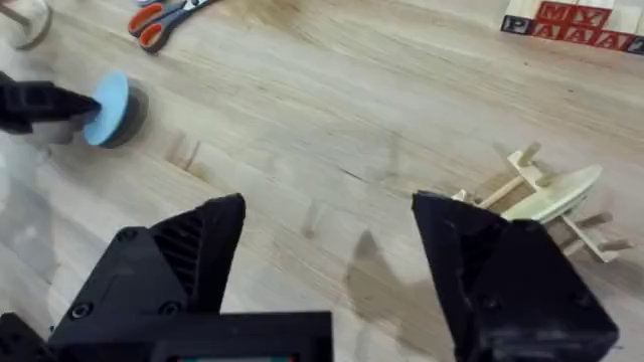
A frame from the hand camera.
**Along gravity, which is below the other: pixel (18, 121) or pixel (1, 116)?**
pixel (18, 121)

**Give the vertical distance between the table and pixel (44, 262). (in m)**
approximately 0.000 m

